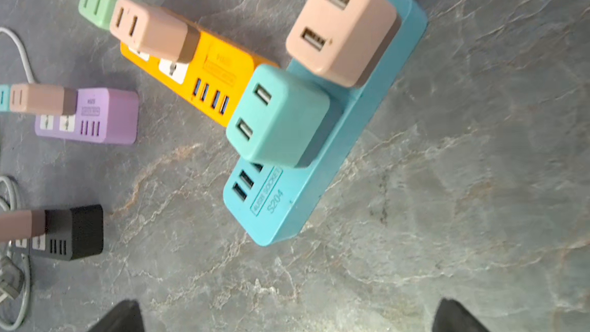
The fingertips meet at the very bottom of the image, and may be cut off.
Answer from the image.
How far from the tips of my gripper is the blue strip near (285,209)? About 4.2 inches.
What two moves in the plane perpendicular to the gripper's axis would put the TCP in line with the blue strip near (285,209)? Right: 0.1 inches; down: 1.8 inches.
